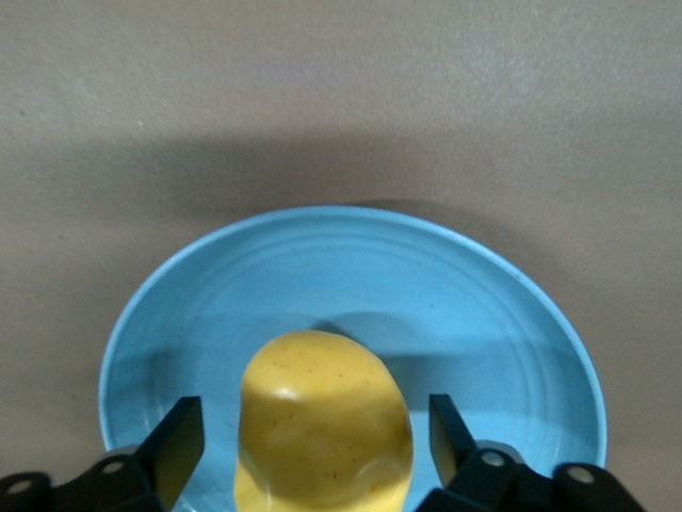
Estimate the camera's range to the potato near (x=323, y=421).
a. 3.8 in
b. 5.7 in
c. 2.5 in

b

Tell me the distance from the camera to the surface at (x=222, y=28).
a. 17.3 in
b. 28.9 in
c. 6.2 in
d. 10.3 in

c

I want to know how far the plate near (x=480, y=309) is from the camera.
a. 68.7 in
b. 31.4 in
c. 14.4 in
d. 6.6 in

d

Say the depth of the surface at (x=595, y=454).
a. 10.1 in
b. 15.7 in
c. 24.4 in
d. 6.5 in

d

